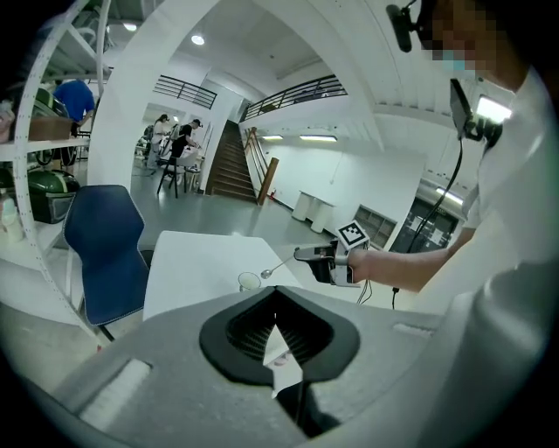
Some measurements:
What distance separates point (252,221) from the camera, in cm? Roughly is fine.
Approximately 229 cm.
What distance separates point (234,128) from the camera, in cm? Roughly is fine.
Approximately 484 cm.
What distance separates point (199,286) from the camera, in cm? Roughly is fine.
Approximately 40 cm.
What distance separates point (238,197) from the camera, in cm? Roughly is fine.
Approximately 319 cm.
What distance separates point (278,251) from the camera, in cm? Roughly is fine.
Approximately 173 cm.
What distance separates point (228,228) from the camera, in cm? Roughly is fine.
Approximately 176 cm.
